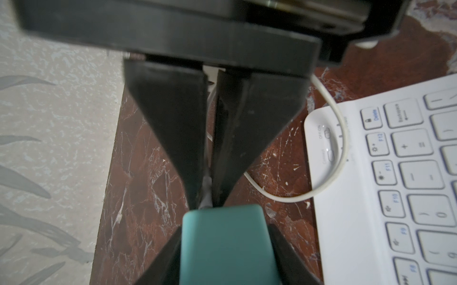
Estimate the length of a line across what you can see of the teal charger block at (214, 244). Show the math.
Real size ≈ 3.8 cm
Opposite edges: (181, 244), (271, 244)
Size in pixels = 271 - 181 = 90 px
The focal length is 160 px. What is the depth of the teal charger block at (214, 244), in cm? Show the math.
Distance from the camera = focal length · real size / size in pixels = 160 · 3.8 / 90 = 6.8 cm
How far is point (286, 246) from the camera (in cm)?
7.4
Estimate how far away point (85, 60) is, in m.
0.428
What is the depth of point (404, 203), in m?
0.091
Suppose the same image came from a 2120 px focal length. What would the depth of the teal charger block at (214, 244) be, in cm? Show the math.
Distance from the camera = focal length · real size / size in pixels = 2120 · 3.8 / 90 = 89.5 cm
